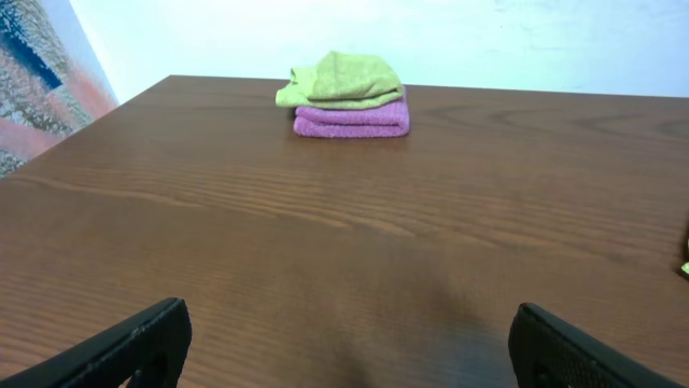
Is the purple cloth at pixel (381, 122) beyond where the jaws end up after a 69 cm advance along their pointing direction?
nope

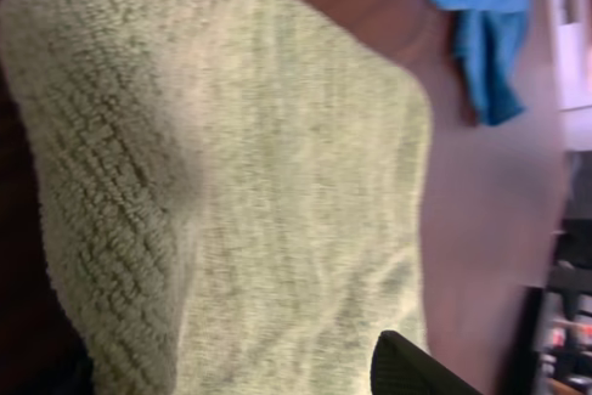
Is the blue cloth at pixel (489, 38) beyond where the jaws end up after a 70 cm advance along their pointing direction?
nope

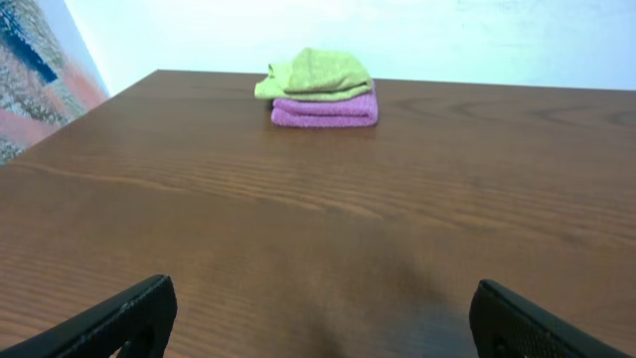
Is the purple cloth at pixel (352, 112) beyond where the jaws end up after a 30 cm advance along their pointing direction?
yep

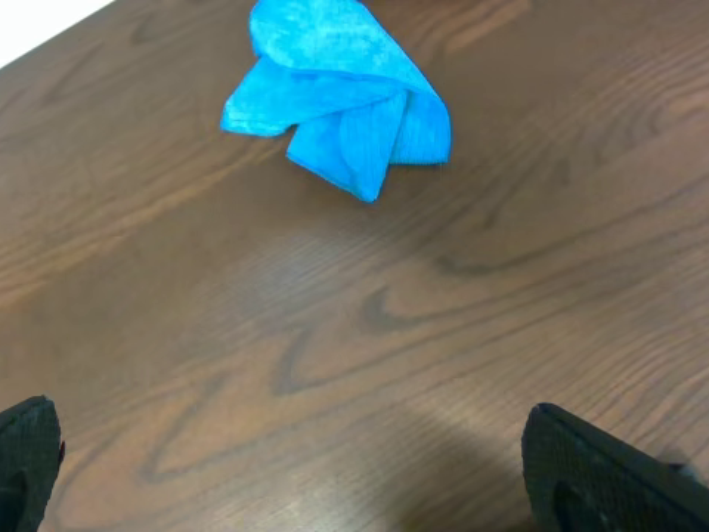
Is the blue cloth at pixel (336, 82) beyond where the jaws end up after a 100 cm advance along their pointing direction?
nope

